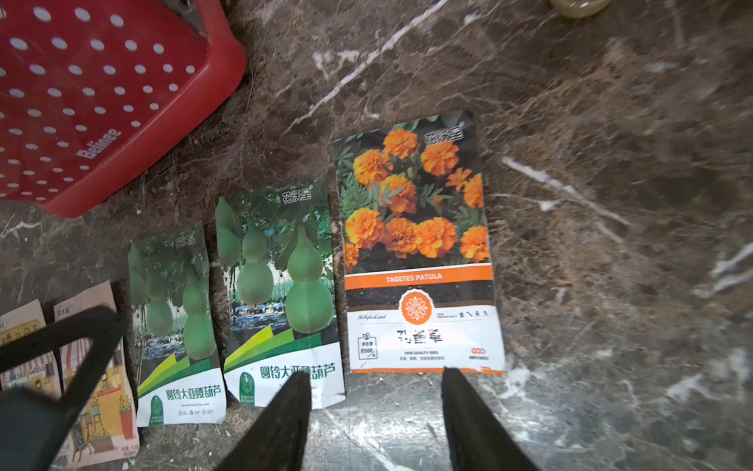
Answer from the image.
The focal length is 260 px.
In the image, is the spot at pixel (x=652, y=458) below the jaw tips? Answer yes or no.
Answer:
Yes.
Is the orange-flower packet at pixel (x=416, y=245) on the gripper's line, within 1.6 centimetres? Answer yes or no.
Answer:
No.
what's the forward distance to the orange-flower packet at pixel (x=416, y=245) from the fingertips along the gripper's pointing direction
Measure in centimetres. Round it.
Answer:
11 centimetres.
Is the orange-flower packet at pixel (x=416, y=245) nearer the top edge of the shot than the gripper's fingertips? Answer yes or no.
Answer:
Yes.
